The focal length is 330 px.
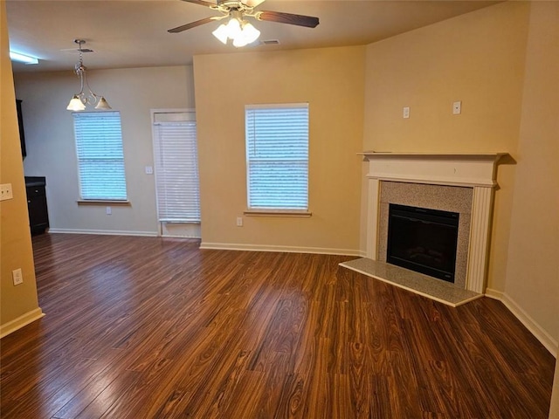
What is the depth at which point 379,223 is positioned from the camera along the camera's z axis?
13.4ft

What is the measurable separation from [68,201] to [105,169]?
928 millimetres

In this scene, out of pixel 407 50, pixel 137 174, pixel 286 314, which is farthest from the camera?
pixel 137 174

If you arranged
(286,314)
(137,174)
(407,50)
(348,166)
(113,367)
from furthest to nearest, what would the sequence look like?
1. (137,174)
2. (348,166)
3. (407,50)
4. (286,314)
5. (113,367)

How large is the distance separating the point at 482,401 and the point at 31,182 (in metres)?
6.85

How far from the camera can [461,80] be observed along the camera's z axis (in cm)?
325

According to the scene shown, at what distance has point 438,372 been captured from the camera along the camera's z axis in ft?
6.84

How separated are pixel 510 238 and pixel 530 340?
923mm

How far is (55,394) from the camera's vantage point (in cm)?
191

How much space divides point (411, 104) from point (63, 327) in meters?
4.01

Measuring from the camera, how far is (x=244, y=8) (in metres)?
2.36

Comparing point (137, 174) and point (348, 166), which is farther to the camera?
point (137, 174)

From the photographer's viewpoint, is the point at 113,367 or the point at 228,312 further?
the point at 228,312

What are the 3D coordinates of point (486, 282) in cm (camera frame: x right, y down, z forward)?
(200, 71, 319)

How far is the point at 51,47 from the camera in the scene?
410 cm

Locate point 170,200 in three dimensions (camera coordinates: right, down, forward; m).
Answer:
(-1.78, -0.15, 5.39)

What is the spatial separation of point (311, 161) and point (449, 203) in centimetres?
177

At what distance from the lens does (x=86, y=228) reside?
19.1 feet

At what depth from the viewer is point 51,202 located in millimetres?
5840

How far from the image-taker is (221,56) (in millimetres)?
4414

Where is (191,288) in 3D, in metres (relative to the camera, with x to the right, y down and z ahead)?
(-0.91, 0.82, 3.41)

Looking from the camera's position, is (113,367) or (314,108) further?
(314,108)

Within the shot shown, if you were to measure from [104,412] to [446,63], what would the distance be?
158 inches
